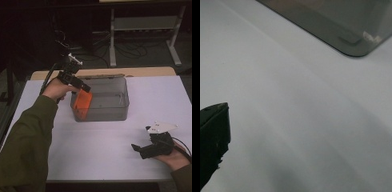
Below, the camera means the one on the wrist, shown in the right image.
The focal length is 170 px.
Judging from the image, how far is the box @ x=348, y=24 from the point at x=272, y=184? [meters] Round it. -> Just about 0.20 m.
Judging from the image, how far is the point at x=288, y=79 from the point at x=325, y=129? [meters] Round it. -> Just about 0.06 m.
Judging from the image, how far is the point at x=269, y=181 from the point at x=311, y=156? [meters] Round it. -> Just about 0.03 m.
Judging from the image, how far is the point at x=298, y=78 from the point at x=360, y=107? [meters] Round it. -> Just about 0.06 m.
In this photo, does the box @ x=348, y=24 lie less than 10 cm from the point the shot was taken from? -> no
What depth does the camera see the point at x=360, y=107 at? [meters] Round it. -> The point at x=360, y=107 sits about 0.15 m away.
